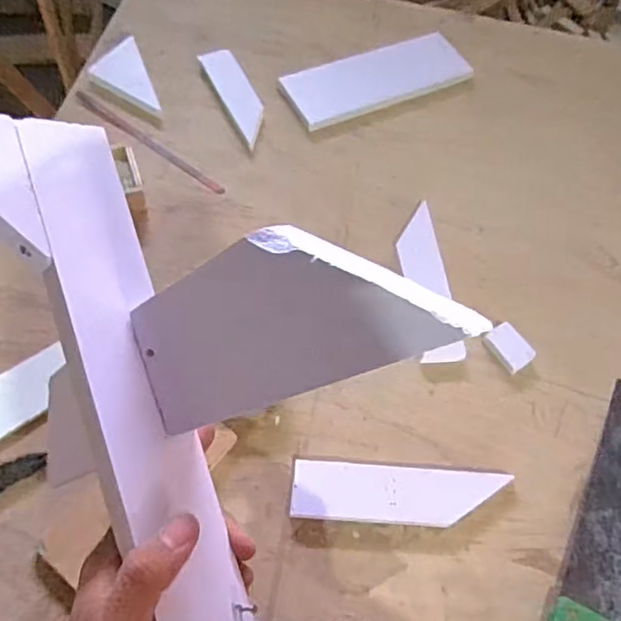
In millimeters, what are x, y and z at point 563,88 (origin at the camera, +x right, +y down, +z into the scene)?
(476, -418, 1103)

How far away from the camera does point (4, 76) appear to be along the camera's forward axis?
5.243 feet

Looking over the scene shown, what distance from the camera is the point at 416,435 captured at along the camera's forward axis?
0.731 m

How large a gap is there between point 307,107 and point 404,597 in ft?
2.394

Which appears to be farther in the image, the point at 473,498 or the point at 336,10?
the point at 336,10

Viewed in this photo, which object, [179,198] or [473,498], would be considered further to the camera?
[179,198]

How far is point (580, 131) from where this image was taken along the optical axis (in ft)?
3.375

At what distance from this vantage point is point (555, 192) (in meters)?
0.961

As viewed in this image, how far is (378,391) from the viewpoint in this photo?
2.397 feet

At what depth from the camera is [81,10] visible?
1.822 metres

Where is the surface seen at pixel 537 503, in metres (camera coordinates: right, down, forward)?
(0.271, 0.231, 0.698)

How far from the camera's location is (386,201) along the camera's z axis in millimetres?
910

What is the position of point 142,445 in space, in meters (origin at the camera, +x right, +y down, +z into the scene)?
(-0.085, 0.068, 0.295)

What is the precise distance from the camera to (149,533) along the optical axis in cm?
27.6

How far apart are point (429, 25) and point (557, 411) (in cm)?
79.5

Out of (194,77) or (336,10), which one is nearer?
(194,77)

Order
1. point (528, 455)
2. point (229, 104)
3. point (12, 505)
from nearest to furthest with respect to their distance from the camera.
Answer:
1. point (12, 505)
2. point (528, 455)
3. point (229, 104)

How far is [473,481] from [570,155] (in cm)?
61.5

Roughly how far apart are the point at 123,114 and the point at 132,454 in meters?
0.787

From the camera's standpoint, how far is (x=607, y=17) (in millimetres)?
2431

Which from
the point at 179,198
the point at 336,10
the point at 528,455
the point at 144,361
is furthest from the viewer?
the point at 336,10

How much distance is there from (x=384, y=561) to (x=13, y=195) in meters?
0.538

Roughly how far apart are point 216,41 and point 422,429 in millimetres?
741
